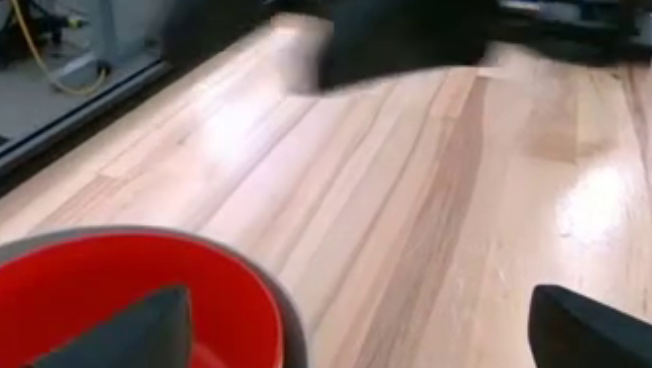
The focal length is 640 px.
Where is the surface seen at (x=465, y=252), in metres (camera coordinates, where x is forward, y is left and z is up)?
(0.366, -0.079, -0.039)

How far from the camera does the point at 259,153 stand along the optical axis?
1.486 feet

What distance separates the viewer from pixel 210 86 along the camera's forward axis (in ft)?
1.82

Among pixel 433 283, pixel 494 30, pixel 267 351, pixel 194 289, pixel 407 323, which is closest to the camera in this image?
pixel 494 30

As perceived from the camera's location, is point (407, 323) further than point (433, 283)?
No

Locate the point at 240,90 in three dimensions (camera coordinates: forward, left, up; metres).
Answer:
(0.554, 0.075, 0.080)

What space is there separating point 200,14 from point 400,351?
19.8 cm

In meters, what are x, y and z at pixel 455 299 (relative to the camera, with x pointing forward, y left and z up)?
(0.329, -0.066, -0.060)

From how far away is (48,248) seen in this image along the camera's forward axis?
0.25m

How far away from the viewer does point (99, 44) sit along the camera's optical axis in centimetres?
296.4

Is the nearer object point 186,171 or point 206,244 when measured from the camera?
point 206,244

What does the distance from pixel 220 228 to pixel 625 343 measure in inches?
11.97

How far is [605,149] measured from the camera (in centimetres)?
49.3

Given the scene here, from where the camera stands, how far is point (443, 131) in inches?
19.76

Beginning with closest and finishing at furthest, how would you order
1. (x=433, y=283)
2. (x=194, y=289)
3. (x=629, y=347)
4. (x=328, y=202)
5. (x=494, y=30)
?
1. (x=629, y=347)
2. (x=494, y=30)
3. (x=194, y=289)
4. (x=433, y=283)
5. (x=328, y=202)

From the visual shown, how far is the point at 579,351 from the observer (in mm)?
90

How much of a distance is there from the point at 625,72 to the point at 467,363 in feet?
1.52

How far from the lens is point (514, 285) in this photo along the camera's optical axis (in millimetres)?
342

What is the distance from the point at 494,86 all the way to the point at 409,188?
0.21m

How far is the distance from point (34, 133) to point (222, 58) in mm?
228

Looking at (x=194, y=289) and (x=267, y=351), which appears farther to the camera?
(x=194, y=289)

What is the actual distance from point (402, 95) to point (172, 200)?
0.25 metres

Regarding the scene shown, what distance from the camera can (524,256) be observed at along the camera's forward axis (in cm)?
36.6
